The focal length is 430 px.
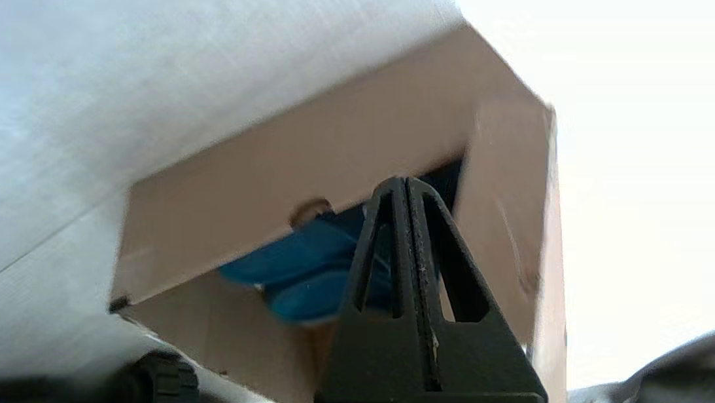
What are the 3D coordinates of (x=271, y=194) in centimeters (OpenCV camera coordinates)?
(-5.6, -0.4, 27.7)

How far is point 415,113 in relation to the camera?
0.27m

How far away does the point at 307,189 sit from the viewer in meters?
0.26

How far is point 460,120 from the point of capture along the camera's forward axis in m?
0.25

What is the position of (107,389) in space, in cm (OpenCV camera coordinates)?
(-31.9, 24.0, 54.0)

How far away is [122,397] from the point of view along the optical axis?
0.51 metres

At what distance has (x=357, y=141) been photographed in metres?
0.27

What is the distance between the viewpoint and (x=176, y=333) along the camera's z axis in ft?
1.01

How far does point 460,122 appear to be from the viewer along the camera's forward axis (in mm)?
247

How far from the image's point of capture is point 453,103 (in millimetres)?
259
